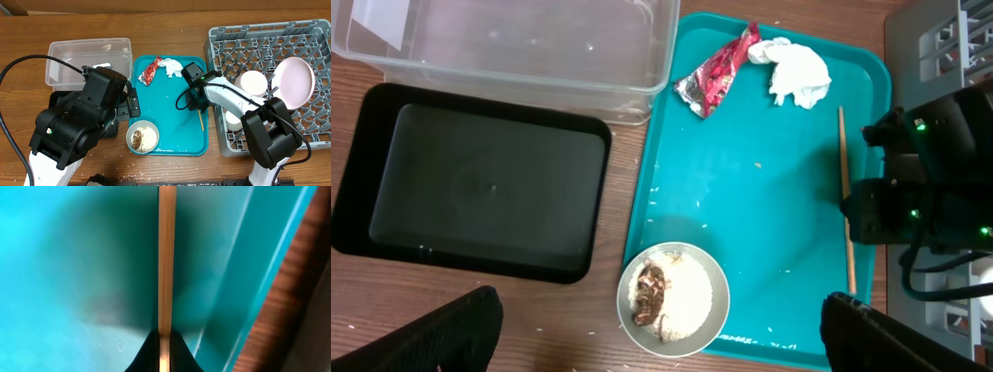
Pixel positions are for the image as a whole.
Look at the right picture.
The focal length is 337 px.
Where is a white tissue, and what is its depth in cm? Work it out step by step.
Pixel: (798, 70)
Opposite edges: (774, 37), (812, 106)
Size in the image = √((812 − 774)² + (106 − 37)²) = 79 px
True size ≈ 9.9 cm
Depth = focal length × true size ÷ size in the image = 337 × 9.9 ÷ 79 = 42.2 cm
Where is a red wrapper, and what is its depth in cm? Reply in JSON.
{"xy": [716, 71], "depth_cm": 41.1}
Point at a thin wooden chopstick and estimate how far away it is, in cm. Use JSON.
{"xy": [843, 166], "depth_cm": 43.7}
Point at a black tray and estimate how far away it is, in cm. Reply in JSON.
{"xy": [486, 181], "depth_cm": 39.2}
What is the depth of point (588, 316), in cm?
38.7
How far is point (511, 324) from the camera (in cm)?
37.8
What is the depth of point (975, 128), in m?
0.22
